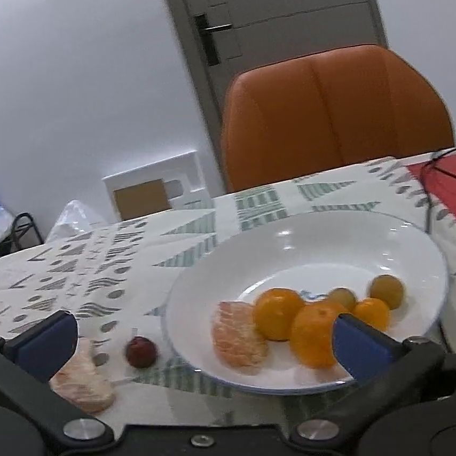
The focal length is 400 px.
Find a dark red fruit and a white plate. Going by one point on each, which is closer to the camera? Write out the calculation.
Dark red fruit: pixel (142, 352), depth ≈ 28.8 cm
White plate: pixel (314, 253), depth ≈ 33.8 cm
Comparison: 28.8 < 33.8
Answer: dark red fruit
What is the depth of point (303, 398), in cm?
22.1
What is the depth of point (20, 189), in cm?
191.3
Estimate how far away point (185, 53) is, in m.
1.606
